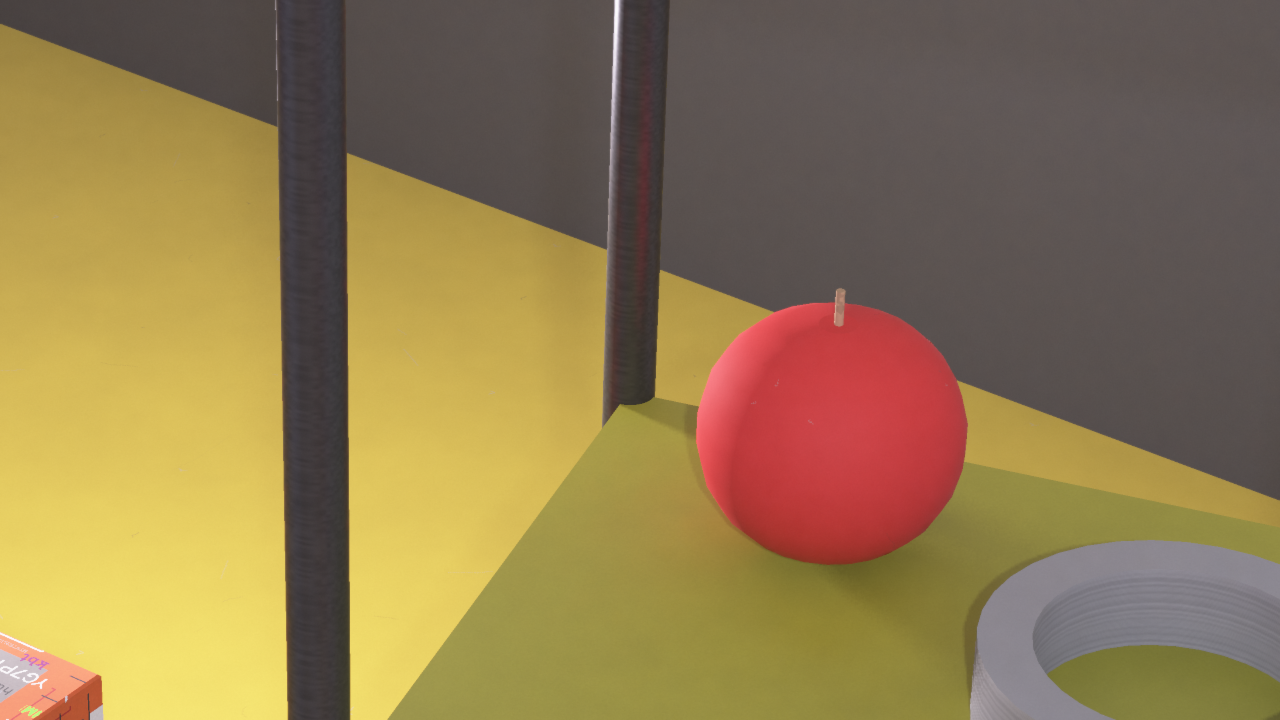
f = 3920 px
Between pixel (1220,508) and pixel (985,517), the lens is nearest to pixel (985,517).
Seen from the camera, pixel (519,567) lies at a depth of 1.07 m.
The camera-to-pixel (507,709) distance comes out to 1.01 m.
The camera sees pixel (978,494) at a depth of 1.11 m.
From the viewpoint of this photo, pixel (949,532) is 1.09 m away.
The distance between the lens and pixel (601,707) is 1.01 m.
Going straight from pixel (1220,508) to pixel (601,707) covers 0.72 m.
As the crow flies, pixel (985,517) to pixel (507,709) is 0.16 m.
